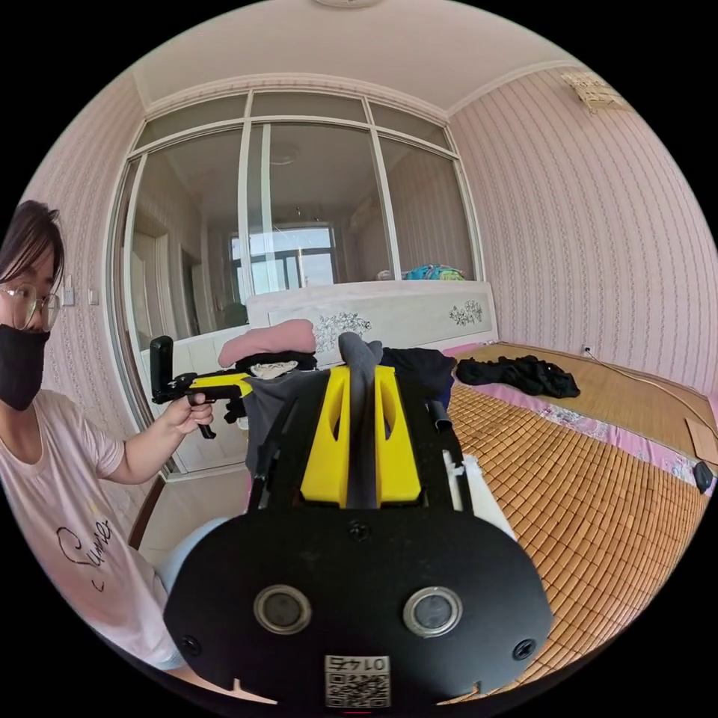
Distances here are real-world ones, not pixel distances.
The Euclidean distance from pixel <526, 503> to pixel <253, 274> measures 1.4 m.
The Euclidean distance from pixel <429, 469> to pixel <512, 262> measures 1.9 m.
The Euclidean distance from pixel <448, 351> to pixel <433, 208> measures 1.6 m.
